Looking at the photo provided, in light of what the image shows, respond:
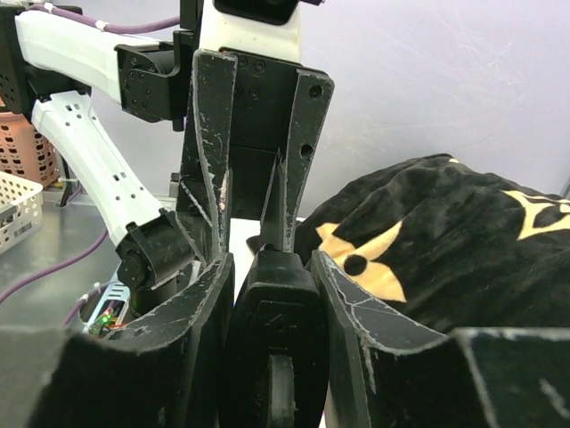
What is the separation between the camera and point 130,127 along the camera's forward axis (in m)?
0.74

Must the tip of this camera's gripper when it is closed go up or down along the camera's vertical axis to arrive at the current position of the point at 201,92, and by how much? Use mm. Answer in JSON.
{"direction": "up", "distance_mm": 78}

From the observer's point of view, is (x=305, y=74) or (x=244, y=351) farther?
(x=305, y=74)

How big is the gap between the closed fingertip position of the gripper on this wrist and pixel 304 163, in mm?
77

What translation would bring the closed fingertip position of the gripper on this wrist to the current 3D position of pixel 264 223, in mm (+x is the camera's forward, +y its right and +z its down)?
(84, -8, -12)

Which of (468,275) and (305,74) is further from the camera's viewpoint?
(468,275)

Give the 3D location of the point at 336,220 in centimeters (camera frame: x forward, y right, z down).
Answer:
(55.8, 7.4, 1.0)

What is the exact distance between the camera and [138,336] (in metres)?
0.07

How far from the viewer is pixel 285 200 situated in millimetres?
201

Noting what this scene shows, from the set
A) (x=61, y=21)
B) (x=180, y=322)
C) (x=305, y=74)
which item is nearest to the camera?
(x=180, y=322)

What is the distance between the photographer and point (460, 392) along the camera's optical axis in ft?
0.13

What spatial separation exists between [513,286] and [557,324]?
0.171ft

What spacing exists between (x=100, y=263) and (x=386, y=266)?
0.45m

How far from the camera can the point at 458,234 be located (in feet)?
1.55

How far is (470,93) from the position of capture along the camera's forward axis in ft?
2.29

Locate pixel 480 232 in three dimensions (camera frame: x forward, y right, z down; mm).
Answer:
(465, 235, 22)

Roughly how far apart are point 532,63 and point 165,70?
25.76 inches

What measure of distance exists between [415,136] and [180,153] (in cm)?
46.2

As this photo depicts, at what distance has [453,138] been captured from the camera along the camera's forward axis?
29.31 inches

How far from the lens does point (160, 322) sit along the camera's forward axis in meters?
0.08

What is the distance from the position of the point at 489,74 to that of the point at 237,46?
624mm

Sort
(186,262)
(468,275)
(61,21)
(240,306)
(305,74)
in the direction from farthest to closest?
(186,262), (468,275), (61,21), (305,74), (240,306)

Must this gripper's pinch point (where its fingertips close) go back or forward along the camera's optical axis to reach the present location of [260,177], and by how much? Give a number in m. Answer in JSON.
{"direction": "forward", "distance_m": 0.089}

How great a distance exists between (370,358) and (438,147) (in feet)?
2.51

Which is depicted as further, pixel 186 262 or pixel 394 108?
pixel 394 108

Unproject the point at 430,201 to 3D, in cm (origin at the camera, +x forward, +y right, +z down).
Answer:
(51.2, 19.3, -1.6)

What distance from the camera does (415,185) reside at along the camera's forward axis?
1.767 ft
